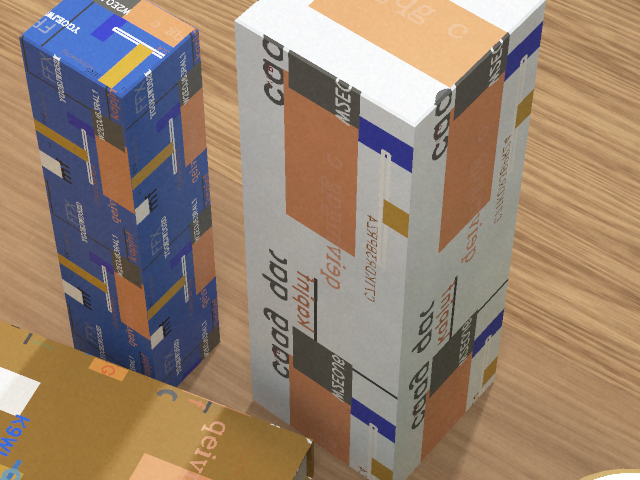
**What's the distance from my viewpoint to the spot at (23, 362)?**
730 mm

**How far from the camera would you say the spot at (223, 419) is?**
714 mm

**Need depth of the box at (127, 181) from the camera.**
640 mm

**In this picture, how far from the camera is the spot at (449, 258)?**
638 mm

**Depth to the spot at (196, 119), please.**
654 mm

**i need the depth for the spot at (18, 263)**
793 mm

**Depth to the spot at (289, 364), please.**
709 mm

